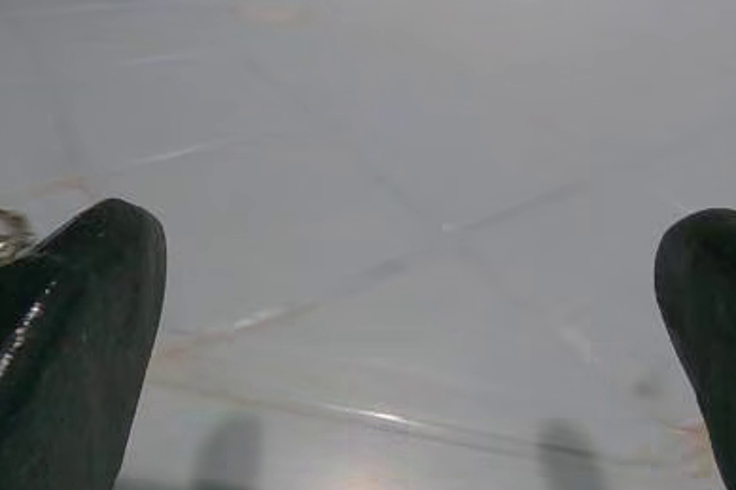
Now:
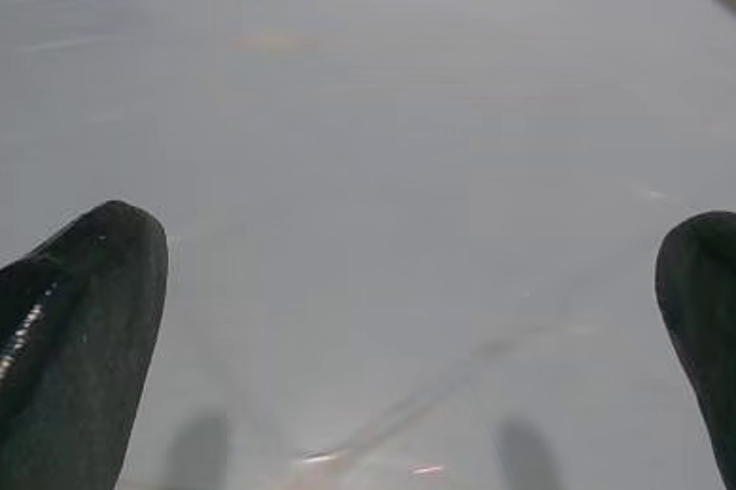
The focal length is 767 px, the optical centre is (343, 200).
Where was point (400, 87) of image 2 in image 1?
[386, 56]
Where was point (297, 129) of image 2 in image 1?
[275, 87]
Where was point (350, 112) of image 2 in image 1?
[331, 75]
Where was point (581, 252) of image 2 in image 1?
[512, 196]
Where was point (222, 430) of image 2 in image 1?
hidden
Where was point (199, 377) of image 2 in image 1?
hidden
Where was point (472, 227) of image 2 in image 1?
[413, 172]
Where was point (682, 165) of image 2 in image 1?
[645, 131]
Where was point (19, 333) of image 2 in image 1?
on the gripper
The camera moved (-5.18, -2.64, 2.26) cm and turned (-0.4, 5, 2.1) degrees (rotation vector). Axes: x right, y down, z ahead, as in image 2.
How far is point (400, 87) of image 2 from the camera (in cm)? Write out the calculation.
In image 1: (386, 56)
Lens distortion: small
With the camera's turn undone = (386, 56) rotated by (0.4, -5, -2.1) degrees = (314, 50)
Disparity in x = 314 − 400 = -86 px
Pixels from centre = 314 − 343 = -29 px
Depth = (focal length × move right − pixels from centre × move ahead) / disparity = (767 × (-5.18) − (-29) × 2.26) / (-86) = (-3973.06 − (-65.54)) / (-86) = -3907.52 / (-86) = 45.4 cm
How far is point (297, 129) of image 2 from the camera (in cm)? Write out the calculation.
In image 1: (275, 87)
Lens distortion: small
With the camera's turn undone = (275, 87) rotated by (0.4, -5, -2.1) degrees = (202, 84)
Disparity in x = 202 − 297 = -95 px
Pixels from centre = 202 − 343 = -141 px
Depth = (focal length × move right − pixels from centre × move ahead) / disparity = (767 × (-5.18) − (-141) × 2.26) / (-95) = (-3973.06 − (-318.66)) / (-95) = -3654.4 / (-95) = 38.5 cm
